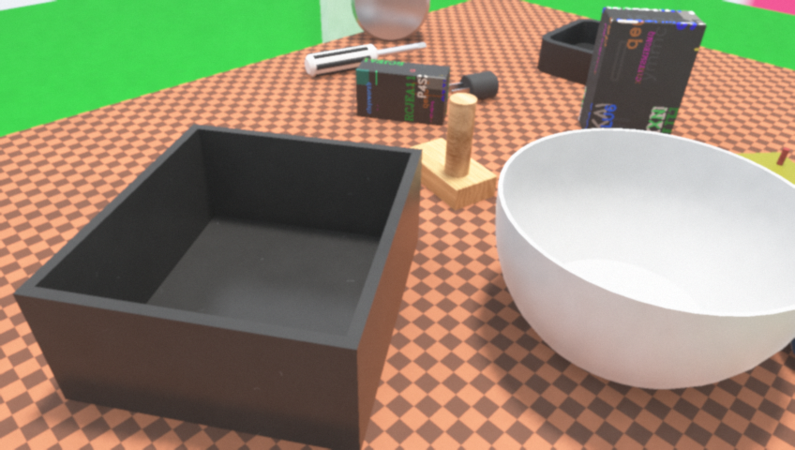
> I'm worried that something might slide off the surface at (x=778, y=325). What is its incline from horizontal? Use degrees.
89
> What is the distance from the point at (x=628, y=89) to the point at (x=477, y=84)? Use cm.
12.7
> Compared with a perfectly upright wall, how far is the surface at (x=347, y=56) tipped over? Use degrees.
37
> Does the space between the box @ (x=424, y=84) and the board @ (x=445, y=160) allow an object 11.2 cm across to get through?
no
